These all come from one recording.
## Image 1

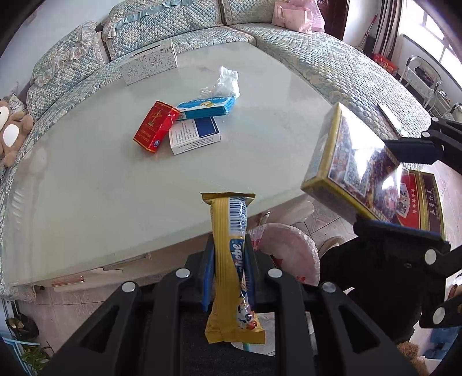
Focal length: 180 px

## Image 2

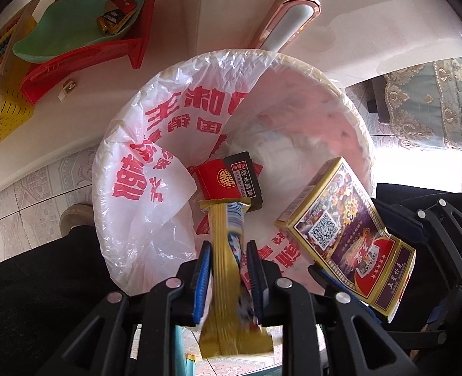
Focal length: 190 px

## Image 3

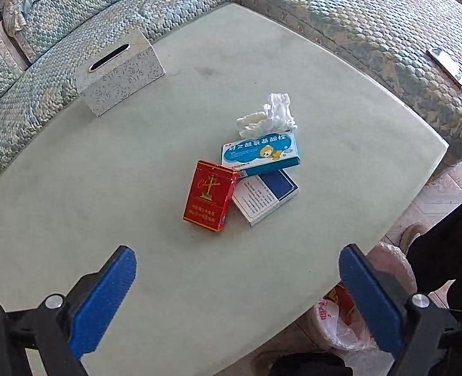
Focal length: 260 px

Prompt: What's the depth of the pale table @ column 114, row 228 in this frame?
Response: It's roughly 393 millimeters from the lens.

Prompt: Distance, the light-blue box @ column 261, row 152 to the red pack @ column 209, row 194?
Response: Just about 94 millimeters.

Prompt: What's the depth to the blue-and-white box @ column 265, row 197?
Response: About 348 millimeters from the camera.

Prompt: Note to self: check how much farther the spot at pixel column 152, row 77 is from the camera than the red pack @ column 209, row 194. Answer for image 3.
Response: 162 millimeters behind.

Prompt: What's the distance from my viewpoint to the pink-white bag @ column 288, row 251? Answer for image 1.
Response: About 529 millimeters from the camera.

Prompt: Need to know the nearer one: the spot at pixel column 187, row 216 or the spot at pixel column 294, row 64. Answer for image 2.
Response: The spot at pixel column 294, row 64, it seems.

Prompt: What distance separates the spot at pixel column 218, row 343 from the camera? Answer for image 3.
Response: 301 millimeters.

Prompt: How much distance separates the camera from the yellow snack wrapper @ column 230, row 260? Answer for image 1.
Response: Roughly 97 millimeters.

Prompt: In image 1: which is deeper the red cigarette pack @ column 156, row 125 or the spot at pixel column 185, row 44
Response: Probably the spot at pixel column 185, row 44.

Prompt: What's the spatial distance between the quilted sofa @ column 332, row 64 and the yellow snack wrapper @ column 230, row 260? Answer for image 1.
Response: I'd say 887 millimeters.

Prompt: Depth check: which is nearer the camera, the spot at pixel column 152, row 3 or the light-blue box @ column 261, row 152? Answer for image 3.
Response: The light-blue box @ column 261, row 152.

